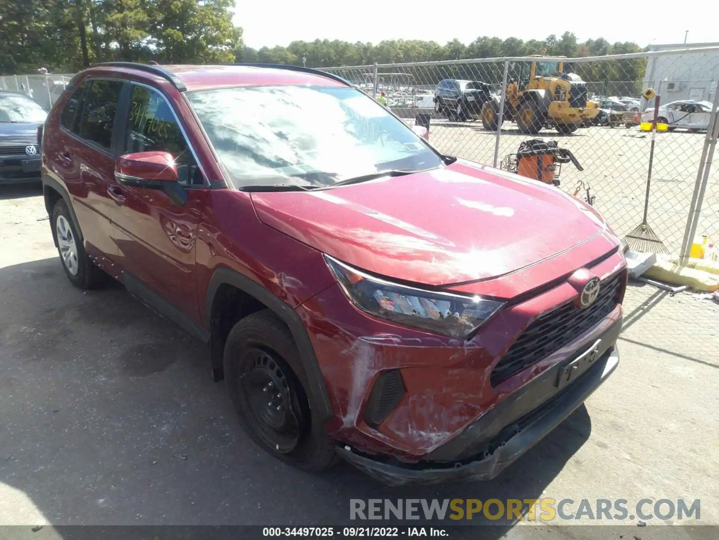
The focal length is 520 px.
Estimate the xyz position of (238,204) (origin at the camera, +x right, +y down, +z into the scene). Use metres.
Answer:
(-0.57, -0.31, 2.50)

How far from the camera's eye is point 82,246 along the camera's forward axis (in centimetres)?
443

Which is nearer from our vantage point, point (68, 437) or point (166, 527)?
point (166, 527)

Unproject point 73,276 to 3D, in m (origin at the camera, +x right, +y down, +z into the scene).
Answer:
(-2.61, 0.06, 4.79)

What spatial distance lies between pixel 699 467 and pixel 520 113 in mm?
11465

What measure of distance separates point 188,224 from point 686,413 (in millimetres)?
3096

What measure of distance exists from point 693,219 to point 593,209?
258 cm

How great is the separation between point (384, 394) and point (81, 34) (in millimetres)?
39243

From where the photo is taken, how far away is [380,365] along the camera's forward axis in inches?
76.6

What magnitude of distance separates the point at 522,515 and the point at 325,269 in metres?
1.47

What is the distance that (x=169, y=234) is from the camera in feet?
9.69

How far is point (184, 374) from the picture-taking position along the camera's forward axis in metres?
3.50

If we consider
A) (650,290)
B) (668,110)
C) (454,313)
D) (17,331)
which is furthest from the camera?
(668,110)

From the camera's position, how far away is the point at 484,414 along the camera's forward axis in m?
1.96

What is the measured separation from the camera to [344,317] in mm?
1991

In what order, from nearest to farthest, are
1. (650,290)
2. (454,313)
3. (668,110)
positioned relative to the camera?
(454,313), (650,290), (668,110)

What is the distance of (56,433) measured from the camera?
2910mm

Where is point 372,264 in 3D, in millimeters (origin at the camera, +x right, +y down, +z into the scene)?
(51, -21, 2016)

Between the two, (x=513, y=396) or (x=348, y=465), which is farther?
(x=348, y=465)

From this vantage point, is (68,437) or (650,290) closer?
(68,437)

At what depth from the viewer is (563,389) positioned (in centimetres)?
237

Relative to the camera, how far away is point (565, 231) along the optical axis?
2.49 meters

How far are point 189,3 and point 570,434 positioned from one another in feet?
128
